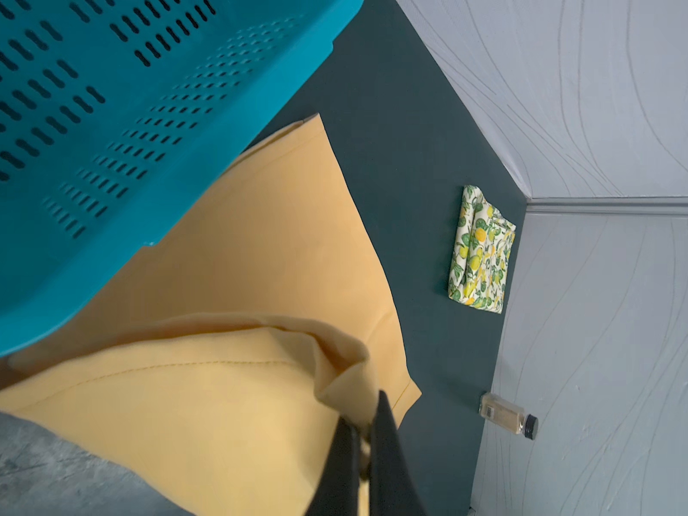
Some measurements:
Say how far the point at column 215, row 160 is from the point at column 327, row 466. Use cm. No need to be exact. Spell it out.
twelve centimetres
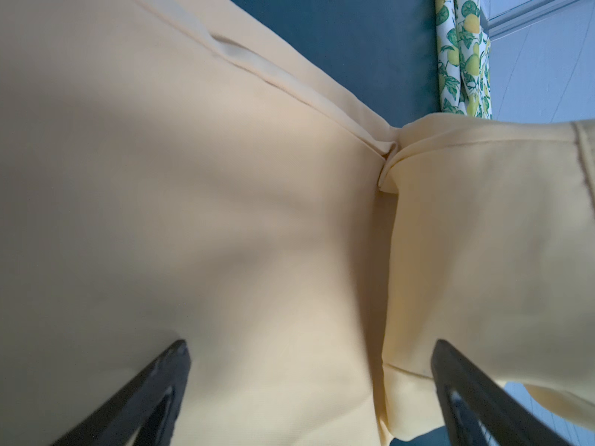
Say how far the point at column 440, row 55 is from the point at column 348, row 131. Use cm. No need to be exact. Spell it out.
twenty-two centimetres
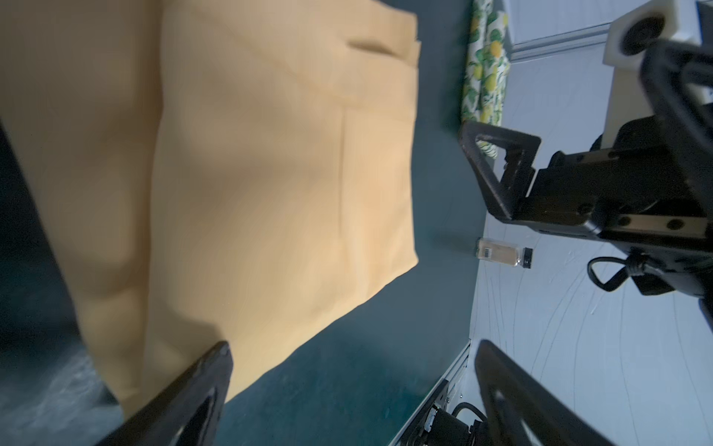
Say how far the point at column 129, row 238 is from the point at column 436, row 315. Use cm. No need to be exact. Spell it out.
forty-two centimetres
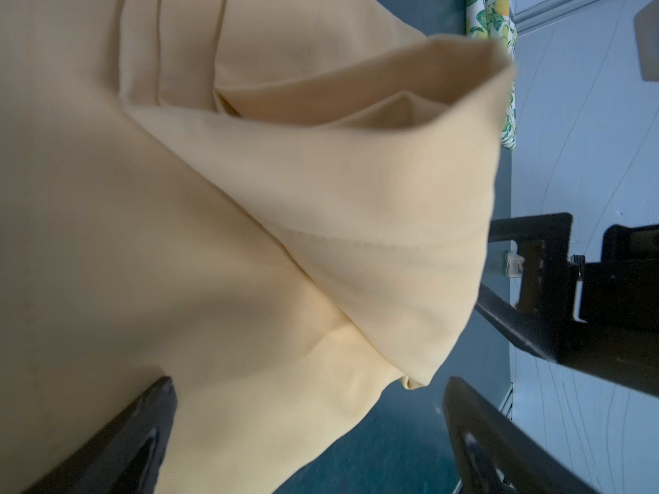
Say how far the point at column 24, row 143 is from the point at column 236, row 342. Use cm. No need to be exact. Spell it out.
nine centimetres
